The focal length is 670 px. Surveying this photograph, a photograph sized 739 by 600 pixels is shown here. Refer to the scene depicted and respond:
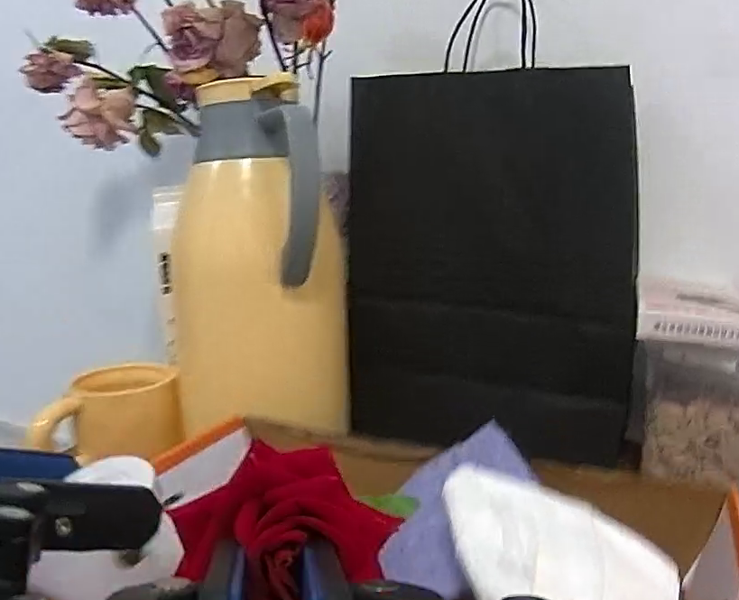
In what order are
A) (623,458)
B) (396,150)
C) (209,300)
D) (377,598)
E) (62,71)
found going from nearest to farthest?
1. (377,598)
2. (209,300)
3. (623,458)
4. (396,150)
5. (62,71)

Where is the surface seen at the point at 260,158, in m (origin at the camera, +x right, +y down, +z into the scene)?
(-0.078, -0.105, 0.484)

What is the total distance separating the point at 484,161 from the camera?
543 millimetres

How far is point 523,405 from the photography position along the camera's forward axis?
54.5 cm

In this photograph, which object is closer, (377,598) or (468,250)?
(377,598)

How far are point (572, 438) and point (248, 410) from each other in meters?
0.26

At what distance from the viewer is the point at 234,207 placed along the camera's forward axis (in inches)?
18.87

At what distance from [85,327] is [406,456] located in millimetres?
687

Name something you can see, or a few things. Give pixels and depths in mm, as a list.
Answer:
- red rose [283, 512]: 129 mm

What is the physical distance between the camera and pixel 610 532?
25.6cm

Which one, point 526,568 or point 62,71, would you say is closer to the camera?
point 526,568

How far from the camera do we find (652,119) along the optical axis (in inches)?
22.48

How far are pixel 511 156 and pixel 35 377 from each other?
85.5 centimetres

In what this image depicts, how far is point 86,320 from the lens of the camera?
930 millimetres

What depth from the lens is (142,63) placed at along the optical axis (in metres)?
0.82

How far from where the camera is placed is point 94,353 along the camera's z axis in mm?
934

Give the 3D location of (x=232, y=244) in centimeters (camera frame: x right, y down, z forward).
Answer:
(-9.8, -4.1, 47.7)

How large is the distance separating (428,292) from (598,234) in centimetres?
15.8
